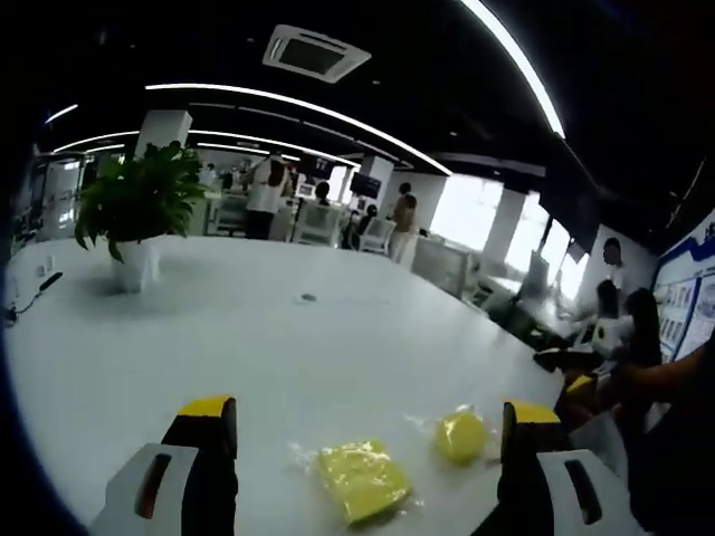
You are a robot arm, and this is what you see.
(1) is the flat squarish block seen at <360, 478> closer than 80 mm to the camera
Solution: no
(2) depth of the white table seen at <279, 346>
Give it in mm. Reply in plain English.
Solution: Measured from the camera, the white table seen at <279, 346> is 389 mm away.
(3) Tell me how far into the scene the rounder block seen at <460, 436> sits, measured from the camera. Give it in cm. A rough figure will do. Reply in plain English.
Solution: In camera coordinates, the rounder block seen at <460, 436> has a depth of 26 cm.
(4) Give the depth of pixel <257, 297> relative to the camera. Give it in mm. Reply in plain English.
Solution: The estimated depth of pixel <257, 297> from the camera is 523 mm.
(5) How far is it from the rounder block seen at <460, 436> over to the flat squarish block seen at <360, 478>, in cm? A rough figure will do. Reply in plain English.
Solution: The straight-line distance between the rounder block seen at <460, 436> and the flat squarish block seen at <360, 478> is 15 cm.
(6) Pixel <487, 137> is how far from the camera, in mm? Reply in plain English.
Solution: Pixel <487, 137> appears at a camera distance of 2920 mm.
